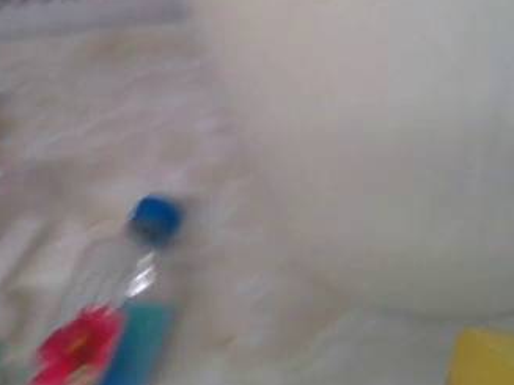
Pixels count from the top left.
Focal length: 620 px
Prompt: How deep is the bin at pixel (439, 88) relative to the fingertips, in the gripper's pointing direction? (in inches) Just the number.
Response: 5.0

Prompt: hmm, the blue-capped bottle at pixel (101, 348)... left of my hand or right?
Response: left

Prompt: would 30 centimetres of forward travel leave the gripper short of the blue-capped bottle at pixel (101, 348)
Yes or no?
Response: No.

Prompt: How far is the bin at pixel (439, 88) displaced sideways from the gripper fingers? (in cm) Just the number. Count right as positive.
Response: +8.6

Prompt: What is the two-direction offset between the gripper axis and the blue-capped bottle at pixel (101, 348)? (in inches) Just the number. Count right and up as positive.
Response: -1.6, -6.1

